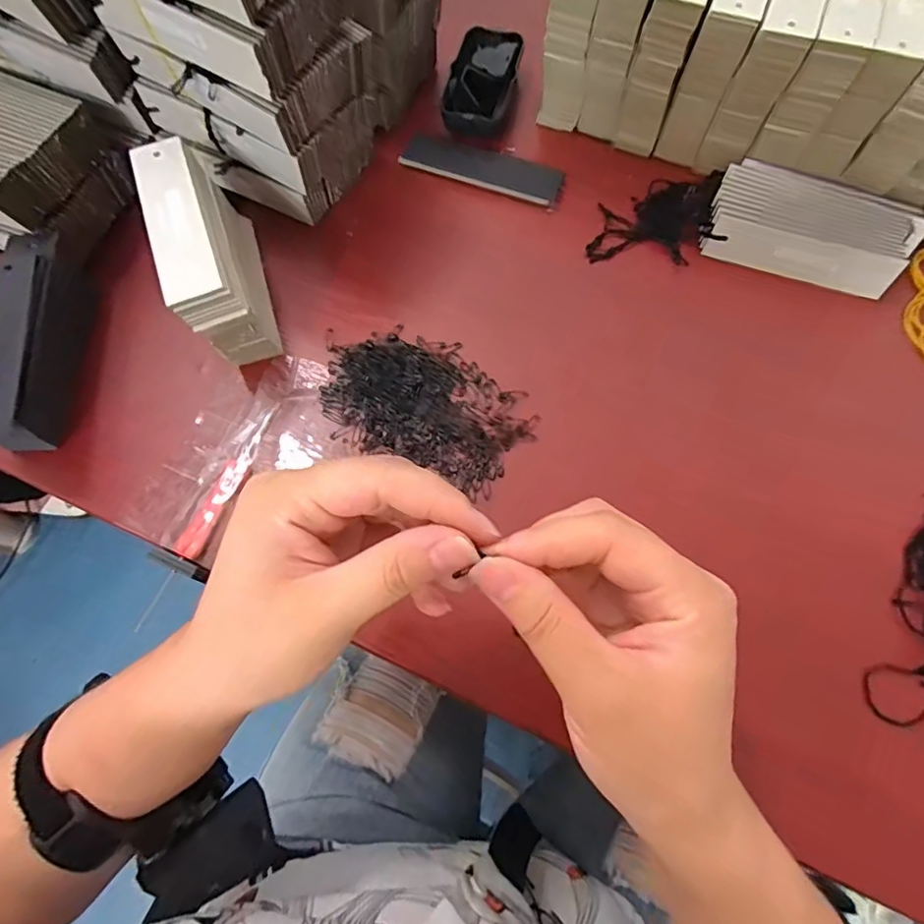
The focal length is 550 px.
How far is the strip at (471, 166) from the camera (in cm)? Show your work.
Edges: (406, 144), (561, 191)
Physical span ≈ 12.9 cm
Apparent span = √((561 - 406)² + (191 - 144)²) = 162 px
Distance from the camera = focal length · physical span / apparent span = 550 · 12.9 / 162 = 43.8 cm
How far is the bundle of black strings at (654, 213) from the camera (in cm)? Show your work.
Edges: (586, 258), (723, 172)
Physical span ≈ 12.1 cm
Apparent span = √((723 - 586)² + (258 - 172)²) = 162 px
Distance from the camera = focal length · physical span / apparent span = 550 · 12.1 / 162 = 41.1 cm
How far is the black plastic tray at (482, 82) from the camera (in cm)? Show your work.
Edges: (489, 28), (471, 136)
Physical span ≈ 9.1 cm
Apparent span = √((489 - 471)² + (136 - 28)²) = 109 px
Distance from the camera = focal length · physical span / apparent span = 550 · 9.1 / 109 = 45.9 cm
